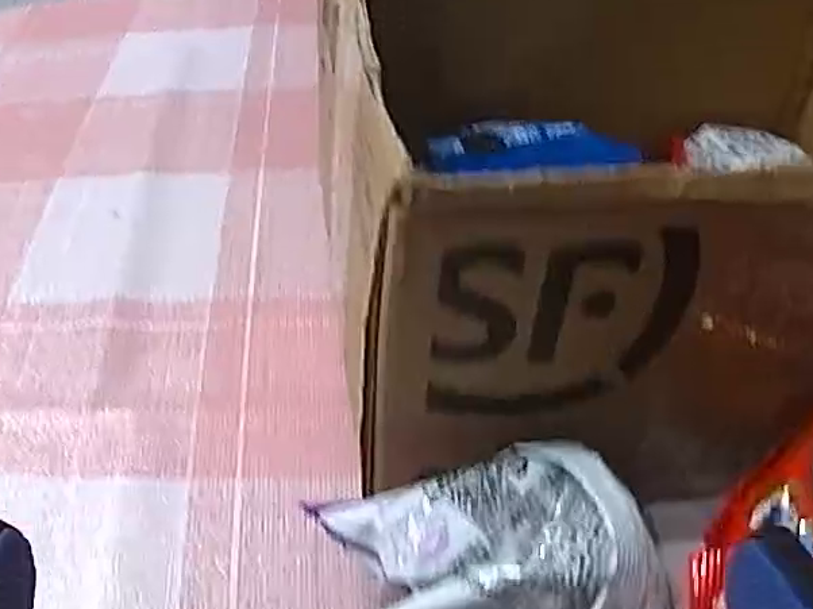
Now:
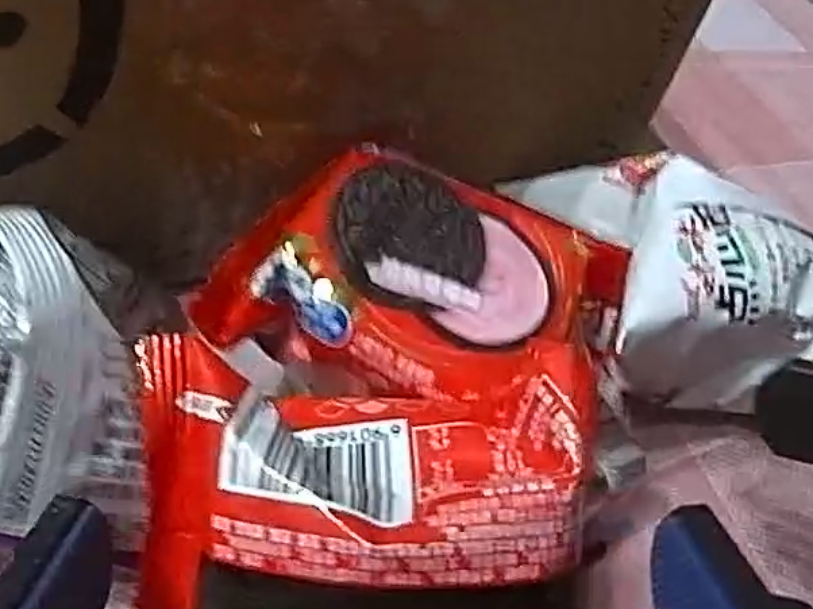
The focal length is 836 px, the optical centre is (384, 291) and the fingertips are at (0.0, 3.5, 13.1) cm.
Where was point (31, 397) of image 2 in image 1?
out of view
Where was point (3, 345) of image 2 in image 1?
[595, 576]
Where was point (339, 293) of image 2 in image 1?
out of view
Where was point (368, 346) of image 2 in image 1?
out of view
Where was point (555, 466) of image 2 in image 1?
out of view
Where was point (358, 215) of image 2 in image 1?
out of view
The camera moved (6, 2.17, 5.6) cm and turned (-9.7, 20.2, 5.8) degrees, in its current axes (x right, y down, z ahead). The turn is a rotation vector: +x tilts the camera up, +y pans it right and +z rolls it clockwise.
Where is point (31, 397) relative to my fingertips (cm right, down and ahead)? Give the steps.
Match in image 1: out of view, so can't triangulate
Depth by eye: about 15.5 cm
Right of the camera: about -7.0 cm
Down from the camera: about 2.1 cm
Offset = (right, down, depth) - fingertips = (-7.0, 2.1, 15.5) - (0.0, 3.5, 13.1) = (-7.0, -1.4, 2.4) cm
Between the fingers? no
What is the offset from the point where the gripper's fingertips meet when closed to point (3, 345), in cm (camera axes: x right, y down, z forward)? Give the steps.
Match in image 1: (595, 576)
Lens distortion: too large to triangulate
Depth by eye: about 15.2 cm
Right of the camera: about -7.5 cm
Down from the camera: about 1.1 cm
Offset = (right, down, depth) - fingertips = (-7.5, 1.1, 15.2) - (0.0, 3.5, 13.1) = (-7.5, -2.4, 2.1) cm
Between the fingers? no
